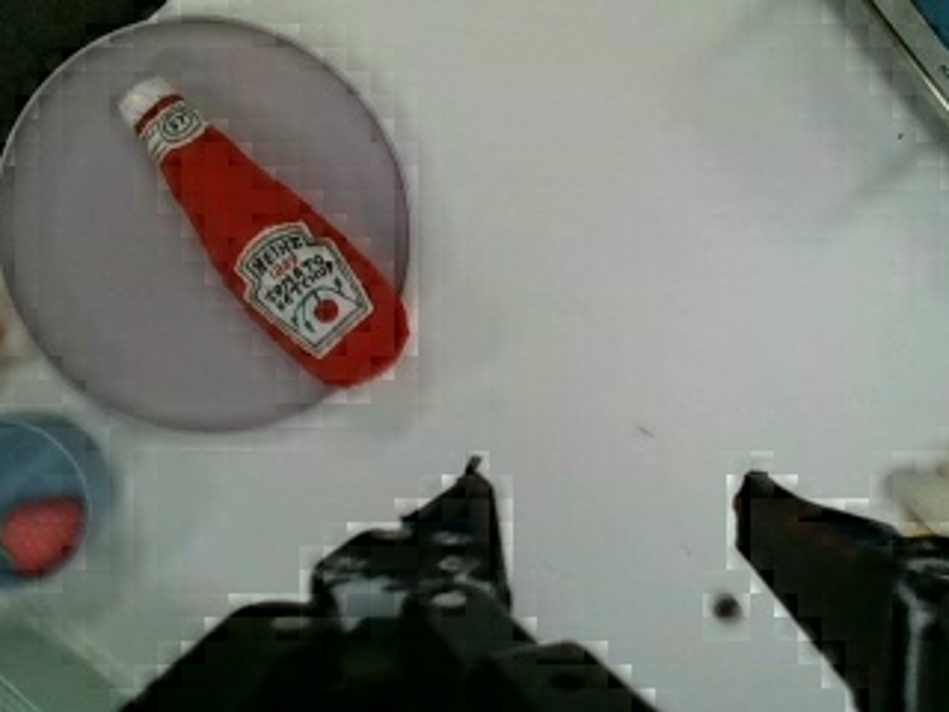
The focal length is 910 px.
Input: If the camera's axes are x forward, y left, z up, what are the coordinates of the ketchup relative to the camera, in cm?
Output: (49.5, 9.5, 4.2)
